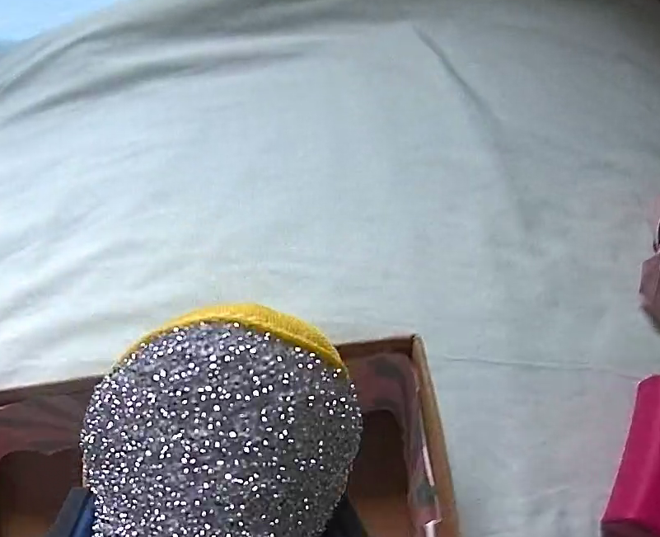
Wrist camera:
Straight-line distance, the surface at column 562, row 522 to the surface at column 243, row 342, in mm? 233
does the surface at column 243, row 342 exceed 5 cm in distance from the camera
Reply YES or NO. YES.
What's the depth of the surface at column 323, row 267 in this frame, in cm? 32.2
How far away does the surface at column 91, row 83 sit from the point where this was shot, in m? 0.447
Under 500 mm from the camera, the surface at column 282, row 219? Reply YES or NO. YES.
